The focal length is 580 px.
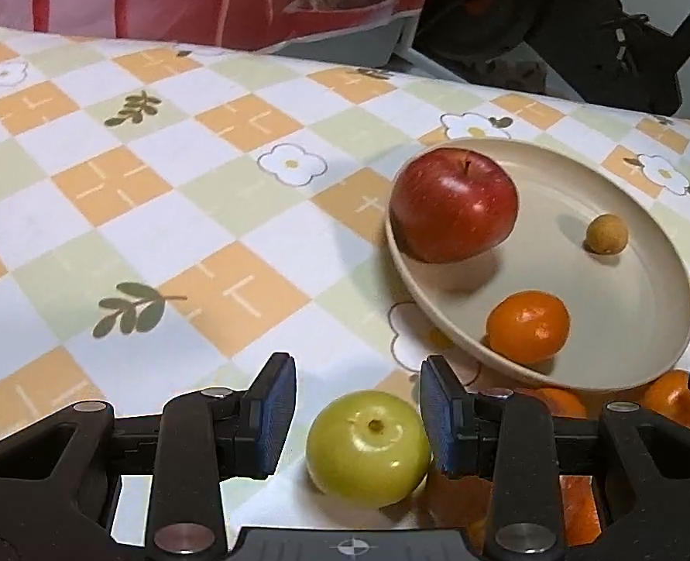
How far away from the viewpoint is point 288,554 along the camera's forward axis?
0.192 ft

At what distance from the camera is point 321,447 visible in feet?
0.687

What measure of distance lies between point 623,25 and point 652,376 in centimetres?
105.1

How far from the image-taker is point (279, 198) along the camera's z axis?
13.52 inches

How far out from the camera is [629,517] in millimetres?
61

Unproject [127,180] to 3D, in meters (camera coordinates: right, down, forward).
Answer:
(-0.131, -0.058, 0.329)

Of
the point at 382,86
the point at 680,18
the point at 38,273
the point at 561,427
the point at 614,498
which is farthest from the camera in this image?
the point at 680,18

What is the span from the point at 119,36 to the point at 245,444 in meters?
0.845

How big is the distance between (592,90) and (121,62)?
114.9 cm

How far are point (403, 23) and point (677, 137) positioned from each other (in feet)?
3.086

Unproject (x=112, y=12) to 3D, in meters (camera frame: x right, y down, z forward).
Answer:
(-0.346, -0.388, 0.738)

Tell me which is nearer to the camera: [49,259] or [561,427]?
[561,427]

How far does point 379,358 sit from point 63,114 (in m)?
0.275

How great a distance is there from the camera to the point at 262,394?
0.120 m

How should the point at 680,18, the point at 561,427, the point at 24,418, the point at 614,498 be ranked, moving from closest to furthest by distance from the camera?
the point at 614,498, the point at 561,427, the point at 24,418, the point at 680,18

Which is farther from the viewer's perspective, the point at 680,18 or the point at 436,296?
the point at 680,18

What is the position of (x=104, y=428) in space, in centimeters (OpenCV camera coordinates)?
(-4.3, 2.7, 9.5)

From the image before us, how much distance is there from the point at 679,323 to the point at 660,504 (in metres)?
0.286

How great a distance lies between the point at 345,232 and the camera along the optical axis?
334 millimetres

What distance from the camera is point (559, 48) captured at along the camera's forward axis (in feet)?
4.070

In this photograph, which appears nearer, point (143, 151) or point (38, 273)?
point (38, 273)

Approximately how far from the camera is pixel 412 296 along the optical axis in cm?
31.1

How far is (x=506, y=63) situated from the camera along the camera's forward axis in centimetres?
136.4
